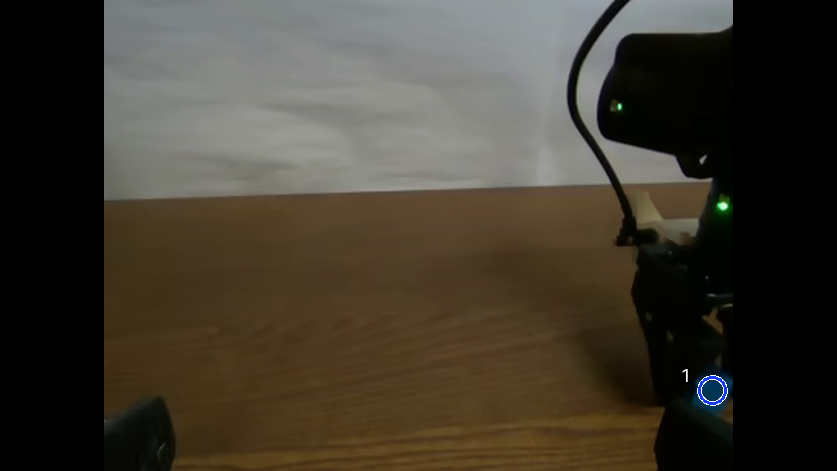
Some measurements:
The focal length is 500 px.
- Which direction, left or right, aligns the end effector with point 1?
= right
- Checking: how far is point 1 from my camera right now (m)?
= 0.309
